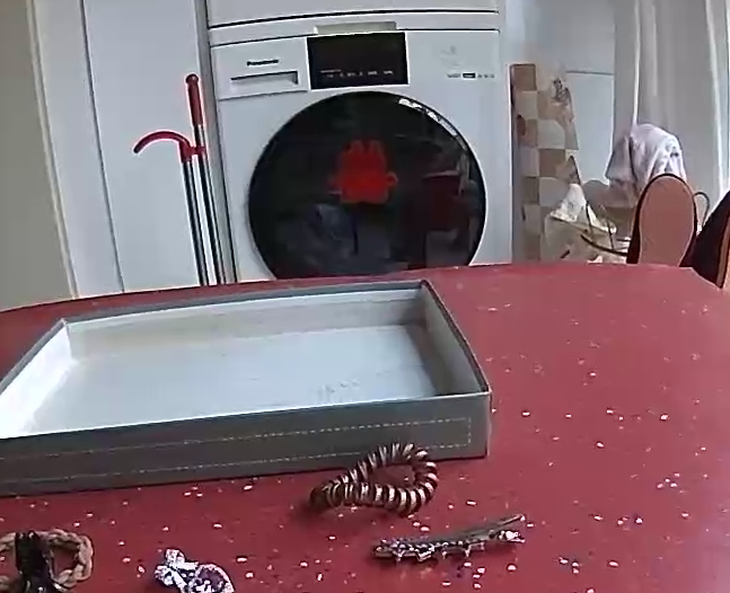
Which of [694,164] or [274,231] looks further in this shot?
[274,231]

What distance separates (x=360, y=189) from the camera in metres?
1.473

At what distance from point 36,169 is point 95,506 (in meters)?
0.996

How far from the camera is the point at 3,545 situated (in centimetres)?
29.0

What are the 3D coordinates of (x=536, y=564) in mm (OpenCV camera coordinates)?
(73, 109, 269)

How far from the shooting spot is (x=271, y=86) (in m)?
1.405

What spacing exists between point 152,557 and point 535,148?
1.412 meters

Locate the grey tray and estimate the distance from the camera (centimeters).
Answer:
(231, 444), 33.9 centimeters

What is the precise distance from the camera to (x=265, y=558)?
28.2cm

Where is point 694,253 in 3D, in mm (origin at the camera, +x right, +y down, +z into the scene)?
(555, -99, 1093)

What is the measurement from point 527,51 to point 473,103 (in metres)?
0.227

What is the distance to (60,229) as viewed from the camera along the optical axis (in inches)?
46.57

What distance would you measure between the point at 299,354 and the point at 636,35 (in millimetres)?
1179

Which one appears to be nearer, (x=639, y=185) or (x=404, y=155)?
(x=639, y=185)

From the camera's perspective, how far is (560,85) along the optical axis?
1499 millimetres

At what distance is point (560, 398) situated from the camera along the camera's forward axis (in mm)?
417

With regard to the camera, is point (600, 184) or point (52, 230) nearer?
point (52, 230)

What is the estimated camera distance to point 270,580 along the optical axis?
269mm
